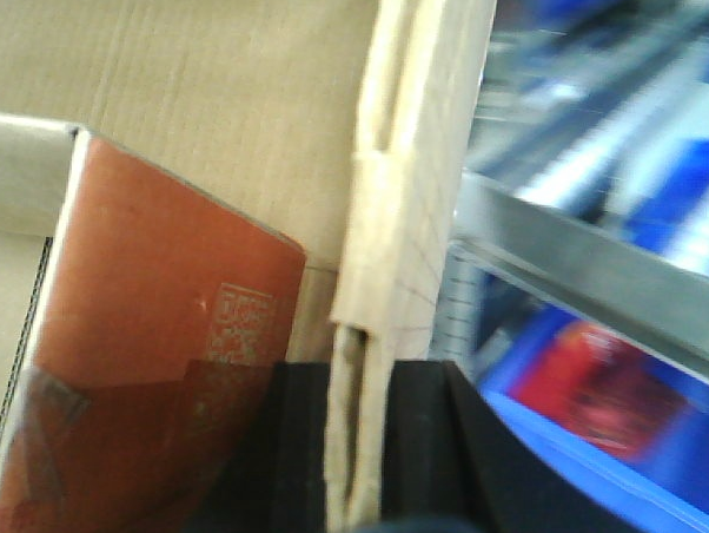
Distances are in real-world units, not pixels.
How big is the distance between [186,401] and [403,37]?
3.78 inches

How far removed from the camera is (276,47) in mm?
284

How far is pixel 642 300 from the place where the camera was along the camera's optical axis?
49.0 centimetres

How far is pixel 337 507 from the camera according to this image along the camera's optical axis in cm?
7.8

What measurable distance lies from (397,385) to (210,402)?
0.239 feet

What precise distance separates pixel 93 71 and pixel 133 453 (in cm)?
23.9

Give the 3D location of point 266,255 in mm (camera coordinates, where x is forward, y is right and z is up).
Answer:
(169, -26, 3)

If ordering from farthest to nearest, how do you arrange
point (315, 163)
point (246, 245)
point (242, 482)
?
point (315, 163) > point (246, 245) > point (242, 482)

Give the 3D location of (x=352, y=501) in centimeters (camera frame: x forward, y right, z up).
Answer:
(7.9, 0.0, -3.1)

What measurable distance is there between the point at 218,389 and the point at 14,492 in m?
0.061

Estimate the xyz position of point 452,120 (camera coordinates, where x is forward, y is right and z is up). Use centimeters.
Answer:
(14.0, 2.4, 3.5)

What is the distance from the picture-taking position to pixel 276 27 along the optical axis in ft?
0.938

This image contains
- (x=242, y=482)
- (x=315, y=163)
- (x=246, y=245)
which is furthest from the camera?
(x=315, y=163)

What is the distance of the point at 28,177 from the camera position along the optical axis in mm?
145

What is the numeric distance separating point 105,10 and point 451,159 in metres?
0.235

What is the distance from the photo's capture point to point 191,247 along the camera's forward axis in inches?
5.15

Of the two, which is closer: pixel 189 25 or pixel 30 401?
pixel 30 401

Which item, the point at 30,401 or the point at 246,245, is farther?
the point at 246,245

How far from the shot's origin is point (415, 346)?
14.7 centimetres

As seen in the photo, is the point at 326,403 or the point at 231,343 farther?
the point at 231,343

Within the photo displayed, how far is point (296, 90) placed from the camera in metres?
0.278

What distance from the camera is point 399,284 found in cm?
9.6
